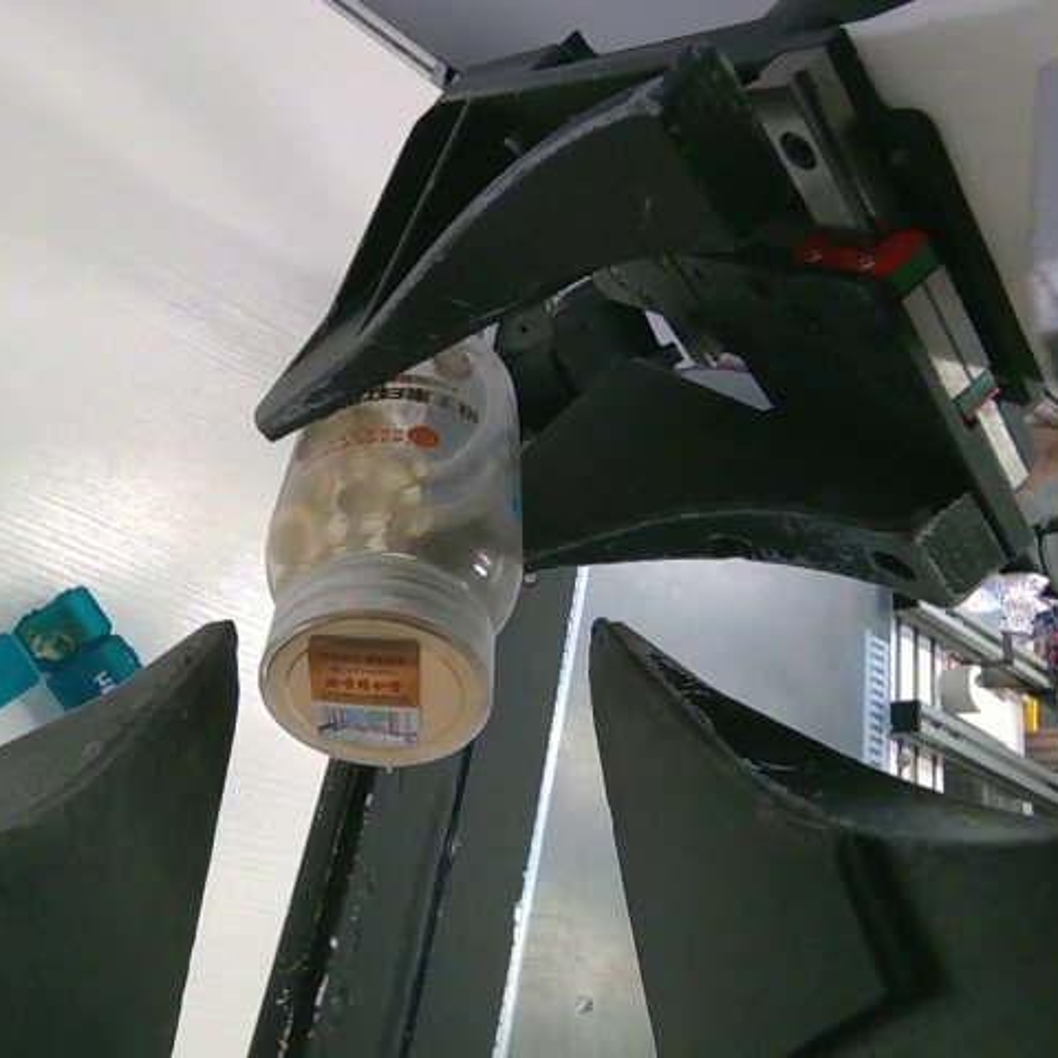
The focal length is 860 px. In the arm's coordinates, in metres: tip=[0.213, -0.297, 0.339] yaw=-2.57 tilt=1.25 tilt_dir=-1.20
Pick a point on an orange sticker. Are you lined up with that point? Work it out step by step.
Orange sticker: pixel (351, 671)
Where the gripper would land if lowered vertically: (413, 637)
Gap right in the image ≈ -0.010 m
Gap up in the image ≈ -0.007 m
Image right, in the arm's axes = (cos(yaw), sin(yaw)) = (cos(-2.57), sin(-2.57)) = (-0.841, -0.541)
Image up, in the arm's axes = (-sin(yaw), cos(yaw)) = (0.541, -0.841)
Move = gap right × image right + gap up × image up = -0.010 × (-0.841, -0.541) + (-0.007) × (0.541, -0.841) = (0.005, 0.011) m
Goal = tip + move = (0.213, -0.297) + (0.005, 0.011) = (0.218, -0.286) m
Length of the move = √(0.005² + 0.011²) = 0.012 m
Lined up (within 0.02 m)? 0.012 < 0.02, so yes
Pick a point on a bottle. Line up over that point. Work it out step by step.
Bottle: pixel (395, 556)
Where the gripper would land if lowered vertically: (413, 637)
Gap right in the image ≈ -0.006 m
Gap up in the image ≈ 0.013 m
Image right, in the arm's axes = (cos(yaw), sin(yaw)) = (cos(-2.57), sin(-2.57)) = (-0.841, -0.541)
Image up, in the arm's axes = (-sin(yaw), cos(yaw)) = (0.541, -0.841)
Move = gap right × image right + gap up × image up = -0.006 × (-0.841, -0.541) + 0.013 × (0.541, -0.841) = (0.012, -0.008) m
Goal = tip + move = (0.213, -0.297) + (0.012, -0.008) = (0.225, -0.305) m
Length of the move = √(0.012² + (-0.008)²) = 0.014 m
Lined up already (within 0.02 m)? 0.014 < 0.02, so yes
